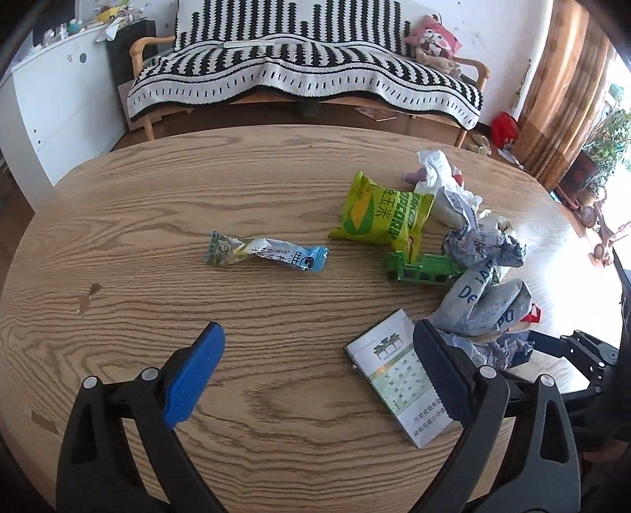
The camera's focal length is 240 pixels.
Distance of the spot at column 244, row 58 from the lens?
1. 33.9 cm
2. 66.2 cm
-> 2
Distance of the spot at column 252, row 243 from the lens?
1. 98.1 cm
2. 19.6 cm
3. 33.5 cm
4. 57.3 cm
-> 2
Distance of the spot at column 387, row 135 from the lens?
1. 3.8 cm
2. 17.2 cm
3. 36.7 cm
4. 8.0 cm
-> 3
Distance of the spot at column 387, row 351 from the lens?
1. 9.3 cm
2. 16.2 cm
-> 2
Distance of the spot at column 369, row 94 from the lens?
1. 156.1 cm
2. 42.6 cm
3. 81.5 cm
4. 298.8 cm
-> 3
